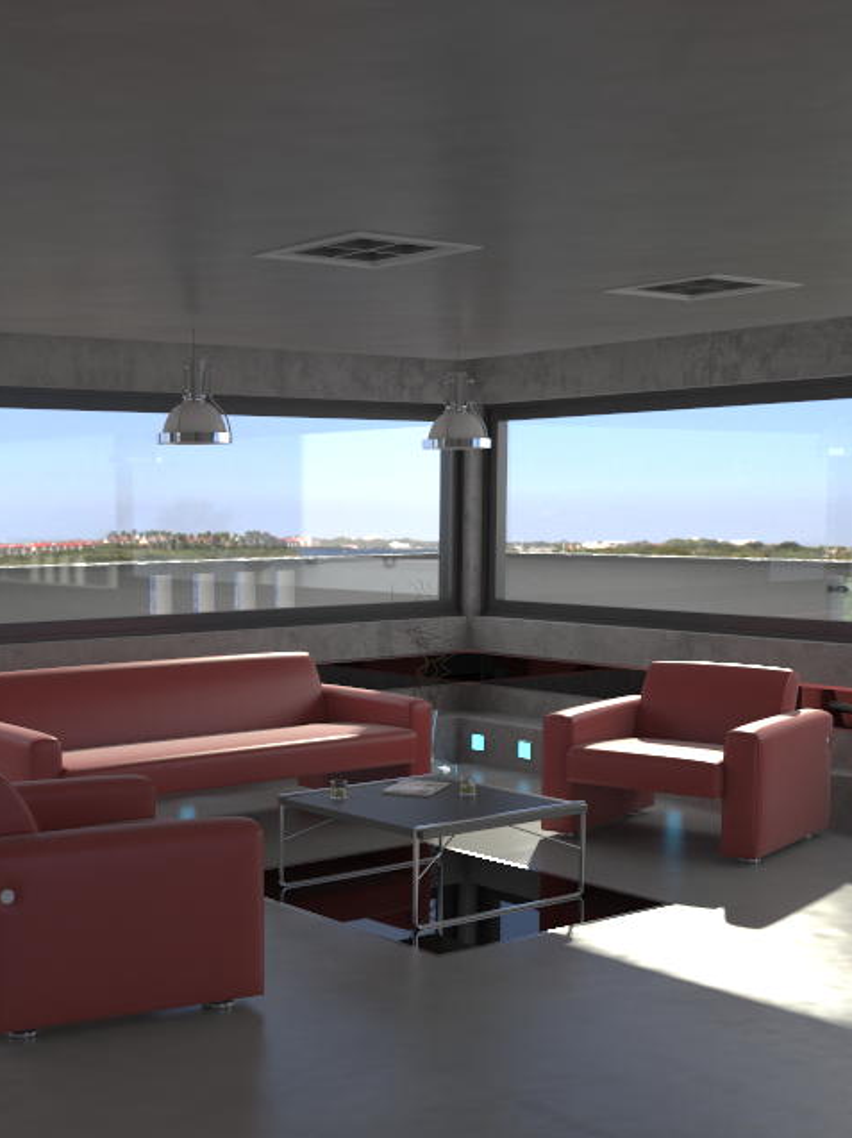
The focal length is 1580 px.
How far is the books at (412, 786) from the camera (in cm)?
751.8
